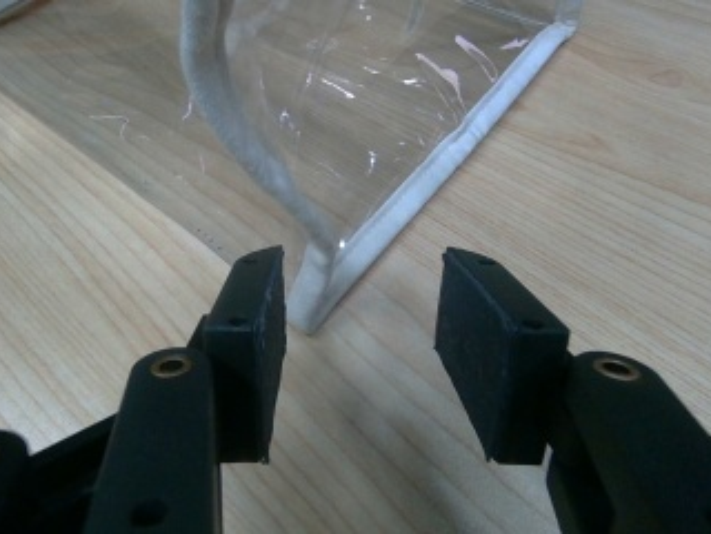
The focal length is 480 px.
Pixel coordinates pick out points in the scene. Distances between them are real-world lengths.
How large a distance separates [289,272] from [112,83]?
13.6cm

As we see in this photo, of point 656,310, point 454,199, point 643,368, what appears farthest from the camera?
point 454,199

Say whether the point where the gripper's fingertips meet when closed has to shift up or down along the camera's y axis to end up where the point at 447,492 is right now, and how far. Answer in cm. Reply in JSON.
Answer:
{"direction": "down", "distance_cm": 5.0}

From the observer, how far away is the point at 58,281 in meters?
0.152

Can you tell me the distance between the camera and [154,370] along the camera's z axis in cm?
6.6

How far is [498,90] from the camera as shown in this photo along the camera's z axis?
20.9 centimetres

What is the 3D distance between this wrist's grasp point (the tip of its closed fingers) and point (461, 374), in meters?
0.031

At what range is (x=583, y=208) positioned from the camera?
0.178 meters

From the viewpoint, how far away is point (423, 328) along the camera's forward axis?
148 millimetres

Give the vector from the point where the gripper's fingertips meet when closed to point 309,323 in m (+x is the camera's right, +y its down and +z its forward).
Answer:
(-0.013, 0.010, 0.030)

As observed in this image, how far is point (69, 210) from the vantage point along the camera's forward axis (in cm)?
17.0

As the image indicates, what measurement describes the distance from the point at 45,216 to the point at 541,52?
0.220 meters

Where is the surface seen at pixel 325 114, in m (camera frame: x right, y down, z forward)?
(-0.013, -0.064, 0.203)

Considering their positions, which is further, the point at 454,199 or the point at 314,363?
the point at 454,199

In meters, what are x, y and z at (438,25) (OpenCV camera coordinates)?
(0.041, -0.119, 0.242)

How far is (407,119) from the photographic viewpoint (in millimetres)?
202

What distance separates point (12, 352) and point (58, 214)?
55 millimetres

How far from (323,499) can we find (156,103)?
0.174 meters

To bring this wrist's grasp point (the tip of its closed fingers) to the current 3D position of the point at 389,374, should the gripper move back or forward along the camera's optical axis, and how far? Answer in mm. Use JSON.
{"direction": "forward", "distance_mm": 27}

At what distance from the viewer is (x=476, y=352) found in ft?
0.285

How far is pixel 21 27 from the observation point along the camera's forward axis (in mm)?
237

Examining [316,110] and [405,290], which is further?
[316,110]

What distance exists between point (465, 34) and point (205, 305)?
0.183 m

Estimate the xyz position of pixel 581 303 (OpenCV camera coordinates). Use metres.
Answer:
(0.069, 0.011, 0.155)

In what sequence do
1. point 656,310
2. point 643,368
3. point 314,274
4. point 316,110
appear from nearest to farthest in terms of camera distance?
point 643,368
point 314,274
point 656,310
point 316,110

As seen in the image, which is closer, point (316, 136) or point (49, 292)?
point (49, 292)

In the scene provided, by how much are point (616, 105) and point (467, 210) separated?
3.57 inches
